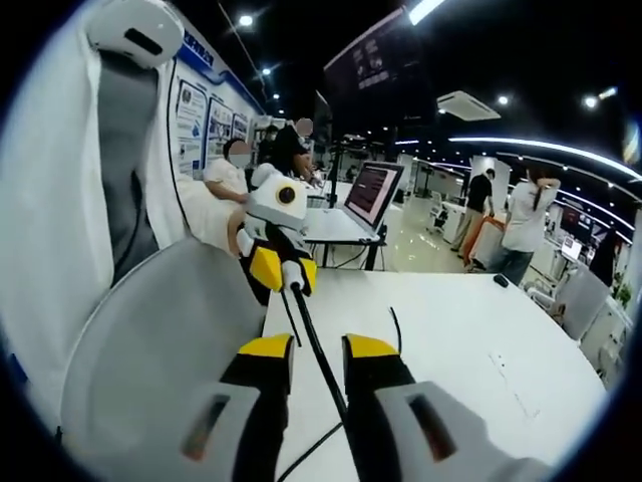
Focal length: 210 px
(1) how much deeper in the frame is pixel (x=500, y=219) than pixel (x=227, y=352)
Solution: Pixel (x=500, y=219) is farther by 152.1cm.
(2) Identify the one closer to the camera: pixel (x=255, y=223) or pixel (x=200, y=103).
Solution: Pixel (x=255, y=223) is closer.
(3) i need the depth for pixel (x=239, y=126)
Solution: Close to 305.3cm.
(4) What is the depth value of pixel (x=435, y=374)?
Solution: Looks like 33.8cm.
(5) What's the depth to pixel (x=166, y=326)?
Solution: It's roughly 20.9cm from the lens.
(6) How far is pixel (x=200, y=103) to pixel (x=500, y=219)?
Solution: Estimated: 378.4cm.
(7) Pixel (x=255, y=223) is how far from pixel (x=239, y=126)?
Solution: approx 366.4cm
